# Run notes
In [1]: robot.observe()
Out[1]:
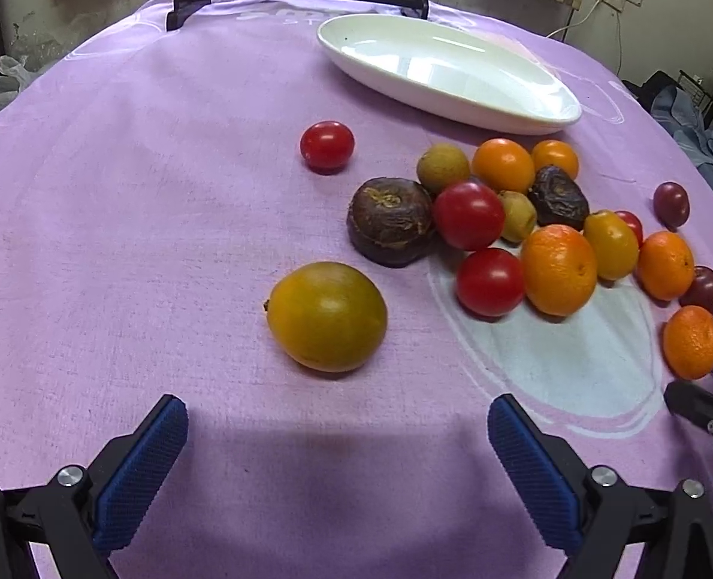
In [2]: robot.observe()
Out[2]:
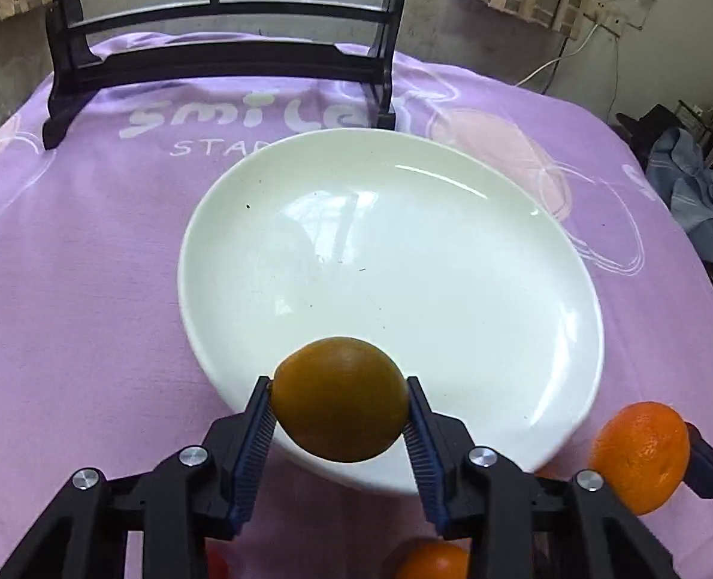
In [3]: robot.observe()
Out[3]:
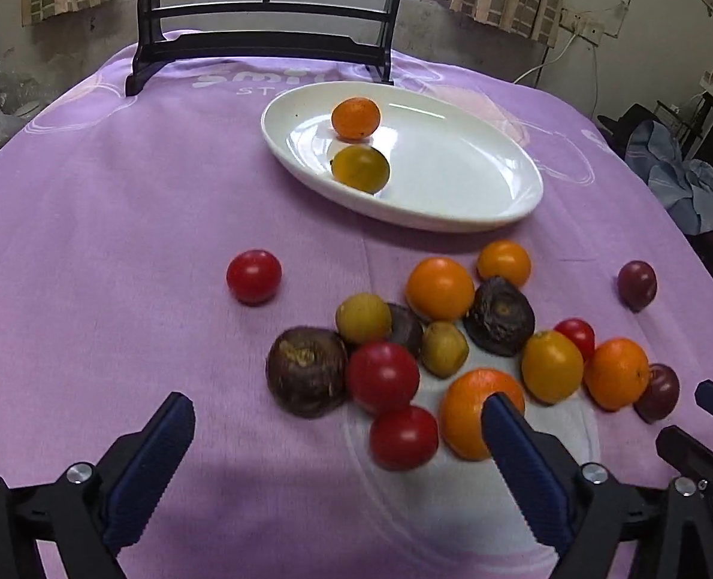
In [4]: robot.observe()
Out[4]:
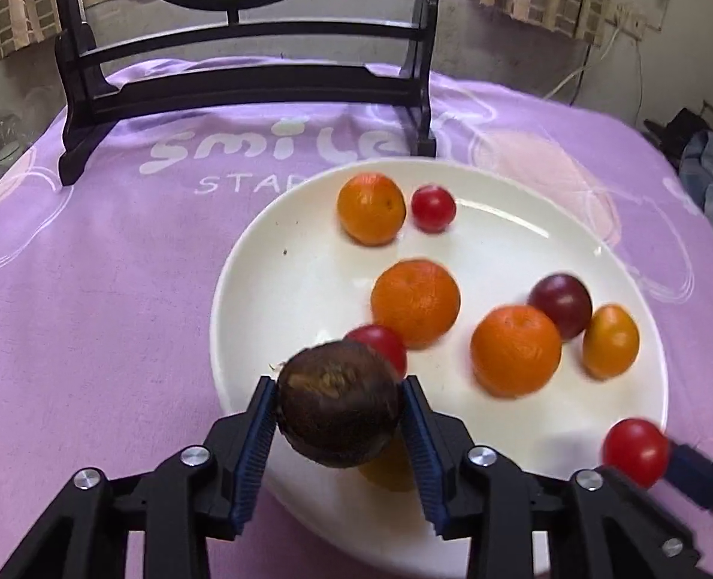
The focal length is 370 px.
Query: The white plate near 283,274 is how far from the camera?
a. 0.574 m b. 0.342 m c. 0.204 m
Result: c.
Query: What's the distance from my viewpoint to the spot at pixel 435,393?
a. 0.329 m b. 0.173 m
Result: b.
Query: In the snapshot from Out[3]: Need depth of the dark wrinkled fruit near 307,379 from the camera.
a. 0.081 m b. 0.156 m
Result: b.
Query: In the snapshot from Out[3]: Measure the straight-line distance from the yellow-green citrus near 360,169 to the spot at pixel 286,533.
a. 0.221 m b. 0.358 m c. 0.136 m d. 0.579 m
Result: a.
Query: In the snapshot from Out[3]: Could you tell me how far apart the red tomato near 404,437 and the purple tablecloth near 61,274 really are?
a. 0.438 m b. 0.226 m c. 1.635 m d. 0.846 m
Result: b.
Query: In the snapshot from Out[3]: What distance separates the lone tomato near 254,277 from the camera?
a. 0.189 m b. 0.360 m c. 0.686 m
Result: a.
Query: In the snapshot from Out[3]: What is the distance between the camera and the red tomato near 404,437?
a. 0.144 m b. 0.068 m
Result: a.
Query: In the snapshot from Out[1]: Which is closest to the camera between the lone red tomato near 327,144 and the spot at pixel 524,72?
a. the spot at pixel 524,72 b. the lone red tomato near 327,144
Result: b.
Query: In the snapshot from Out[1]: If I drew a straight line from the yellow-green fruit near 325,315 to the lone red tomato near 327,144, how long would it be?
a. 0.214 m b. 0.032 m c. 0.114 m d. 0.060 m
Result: c.
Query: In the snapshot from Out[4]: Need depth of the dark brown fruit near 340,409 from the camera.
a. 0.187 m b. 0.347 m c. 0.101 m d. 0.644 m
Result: c.
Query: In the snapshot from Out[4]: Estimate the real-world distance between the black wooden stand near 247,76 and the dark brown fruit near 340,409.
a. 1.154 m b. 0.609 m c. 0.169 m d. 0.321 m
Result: d.
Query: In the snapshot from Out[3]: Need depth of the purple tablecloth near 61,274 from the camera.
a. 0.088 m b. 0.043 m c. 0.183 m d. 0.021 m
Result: c.
